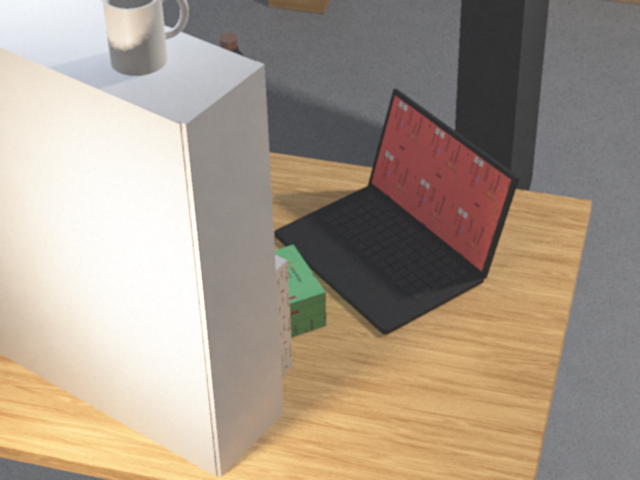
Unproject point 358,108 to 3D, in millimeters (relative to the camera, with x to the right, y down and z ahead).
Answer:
(110, -374, 4098)

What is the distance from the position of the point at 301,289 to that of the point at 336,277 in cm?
12.9

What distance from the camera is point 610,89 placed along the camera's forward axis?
13.593ft

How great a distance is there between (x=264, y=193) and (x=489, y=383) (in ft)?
1.80

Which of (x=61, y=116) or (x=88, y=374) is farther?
(x=88, y=374)

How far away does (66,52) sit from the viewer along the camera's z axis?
180.1 centimetres

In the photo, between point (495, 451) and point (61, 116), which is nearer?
point (61, 116)

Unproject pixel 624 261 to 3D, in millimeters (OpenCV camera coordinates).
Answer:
(757, 53, 3580)

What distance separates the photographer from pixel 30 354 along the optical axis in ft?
7.31

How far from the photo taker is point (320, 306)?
2288 millimetres

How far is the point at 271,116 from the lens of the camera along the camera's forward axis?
13.379ft

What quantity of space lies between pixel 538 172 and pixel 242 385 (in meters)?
1.99

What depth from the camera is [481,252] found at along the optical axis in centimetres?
237.8

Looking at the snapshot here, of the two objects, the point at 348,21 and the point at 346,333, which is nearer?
the point at 346,333

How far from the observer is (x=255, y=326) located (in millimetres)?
2004

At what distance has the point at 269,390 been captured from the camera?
211.4 centimetres

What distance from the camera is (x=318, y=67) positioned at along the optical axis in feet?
13.98

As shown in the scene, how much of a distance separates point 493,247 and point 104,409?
0.68 m

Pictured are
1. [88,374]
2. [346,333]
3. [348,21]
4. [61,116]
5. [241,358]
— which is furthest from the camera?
[348,21]

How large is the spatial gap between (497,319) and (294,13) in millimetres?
2349

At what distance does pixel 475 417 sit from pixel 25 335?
0.70 metres

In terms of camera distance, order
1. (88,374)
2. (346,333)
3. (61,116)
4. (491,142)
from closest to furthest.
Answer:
(61,116) < (88,374) < (346,333) < (491,142)

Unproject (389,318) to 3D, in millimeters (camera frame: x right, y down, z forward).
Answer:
(112, 126, 2316)
